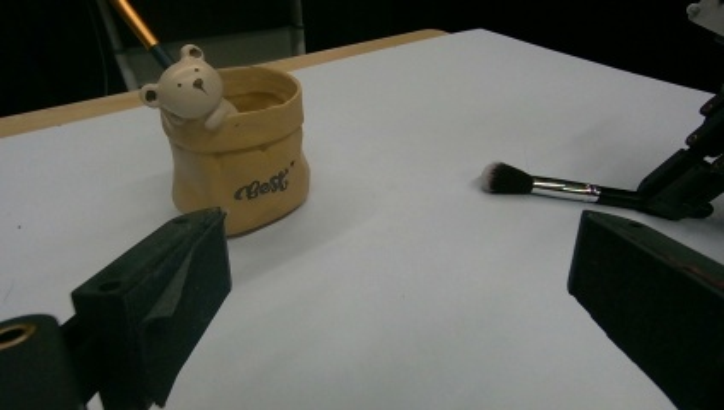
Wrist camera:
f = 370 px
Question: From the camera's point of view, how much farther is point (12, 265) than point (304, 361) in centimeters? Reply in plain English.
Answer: From the camera, point (12, 265) is more distant than point (304, 361) by 3.5 cm.

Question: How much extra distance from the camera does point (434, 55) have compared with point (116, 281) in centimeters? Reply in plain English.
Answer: With point (116, 281) set to zero depth, point (434, 55) sits at 44.4 cm.

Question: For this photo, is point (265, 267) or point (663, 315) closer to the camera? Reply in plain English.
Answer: Of point (663, 315) and point (265, 267), the one nearer the lens is point (663, 315).

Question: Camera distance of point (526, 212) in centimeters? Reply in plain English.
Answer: As far as I can tell, point (526, 212) is 25.4 cm from the camera.

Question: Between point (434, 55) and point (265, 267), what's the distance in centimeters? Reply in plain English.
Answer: Straight-line distance, point (434, 55) to point (265, 267): 41.1 cm.

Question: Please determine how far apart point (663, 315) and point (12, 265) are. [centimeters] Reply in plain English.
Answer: A string stretched from point (663, 315) to point (12, 265) would measure 28.0 cm.

